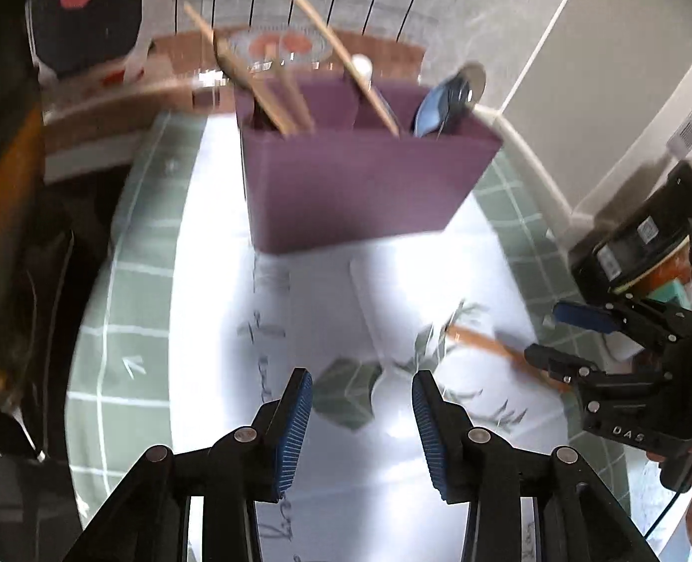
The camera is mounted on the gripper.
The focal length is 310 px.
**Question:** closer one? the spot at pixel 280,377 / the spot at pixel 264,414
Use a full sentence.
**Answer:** In this photo, of the spot at pixel 280,377 and the spot at pixel 264,414, the one closer to the camera is the spot at pixel 264,414.

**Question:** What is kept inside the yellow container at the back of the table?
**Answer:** The container is purple; it holds utensils.

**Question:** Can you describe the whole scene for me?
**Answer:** A purple container full of utensils stands on a table covered with a green checked cloth and a white runner with writing and leaf designs. A pale spoon and an orange-brown stick-like item lie on the runner. Black gripper jaws reach in from the bottom, and another black gripper is at the right.

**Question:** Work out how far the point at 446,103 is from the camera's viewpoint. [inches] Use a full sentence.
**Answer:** Along the camera's viewing axis, the point at 446,103 is 8.3 in out.

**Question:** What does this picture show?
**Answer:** It shows black robot grippers over a table set with a purple utensil container and a few loose items on a white and green covering.

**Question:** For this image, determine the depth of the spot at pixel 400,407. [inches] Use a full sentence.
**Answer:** The spot at pixel 400,407 lies at roughly 7.4 in from the camera.

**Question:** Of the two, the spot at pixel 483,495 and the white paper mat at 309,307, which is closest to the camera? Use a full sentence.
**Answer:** Of the spot at pixel 483,495 and the white paper mat at 309,307, nearest the camera position is the spot at pixel 483,495.

